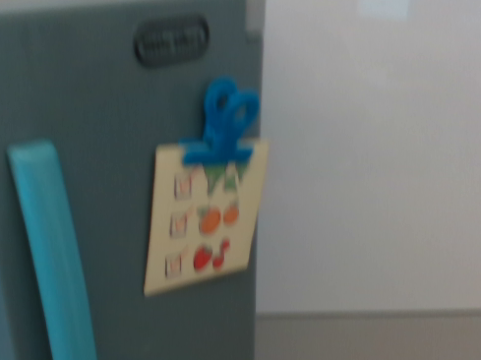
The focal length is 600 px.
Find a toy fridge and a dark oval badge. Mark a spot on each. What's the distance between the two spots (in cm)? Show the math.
Toy fridge: pixel (97, 112), depth ≈ 25.9 cm
Dark oval badge: pixel (172, 40), depth ≈ 27.5 cm
Difference across the image ≈ 4.8 cm
Depth difference = 27.5 − 25.9 = 1.6 cm
Distance = √(difference across the image² + depth difference²) = √(4.8² + 1.6²) = 5.1 cm
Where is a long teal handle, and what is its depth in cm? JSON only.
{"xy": [58, 309], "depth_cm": 24.6}
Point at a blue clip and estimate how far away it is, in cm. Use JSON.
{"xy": [224, 122], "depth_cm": 30.0}
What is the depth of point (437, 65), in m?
0.565
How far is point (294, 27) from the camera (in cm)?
55.2
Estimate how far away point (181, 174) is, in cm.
30.0
